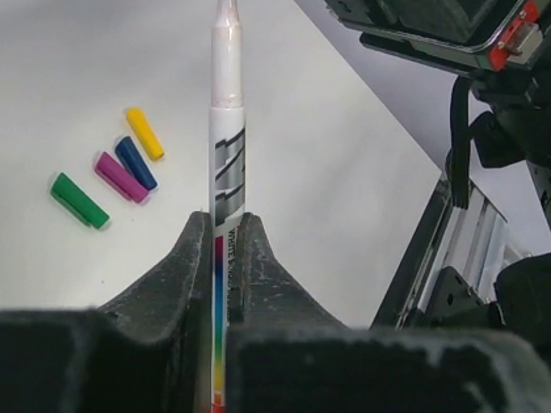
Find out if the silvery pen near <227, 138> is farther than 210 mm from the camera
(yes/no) No.
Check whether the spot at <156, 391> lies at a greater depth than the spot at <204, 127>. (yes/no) No.
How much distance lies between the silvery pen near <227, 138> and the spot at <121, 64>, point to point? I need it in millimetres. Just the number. 301
